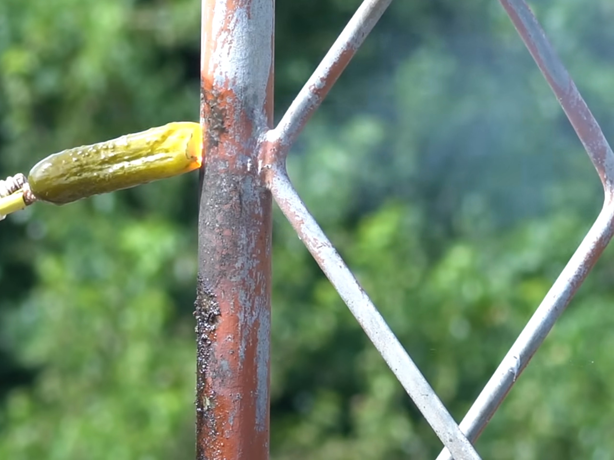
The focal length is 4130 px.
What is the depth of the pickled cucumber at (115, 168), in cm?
238.4
